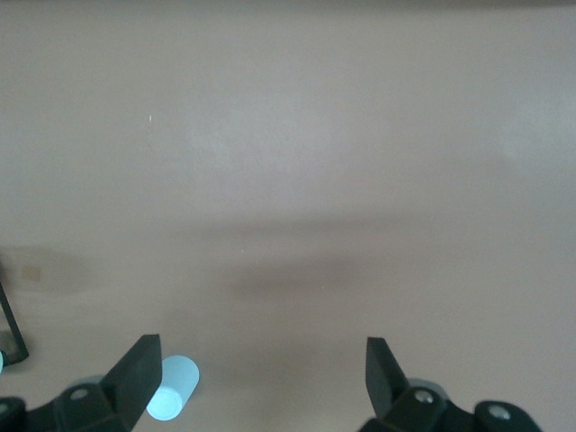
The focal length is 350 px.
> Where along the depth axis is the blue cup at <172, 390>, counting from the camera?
The blue cup at <172, 390> sits about 53.4 cm away.
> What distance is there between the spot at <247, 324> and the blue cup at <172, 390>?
Approximately 15.3 cm.
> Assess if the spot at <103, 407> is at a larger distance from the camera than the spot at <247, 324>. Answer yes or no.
No.
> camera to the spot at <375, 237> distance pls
Estimated at 60.2 cm.
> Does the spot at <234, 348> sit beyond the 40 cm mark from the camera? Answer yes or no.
Yes.
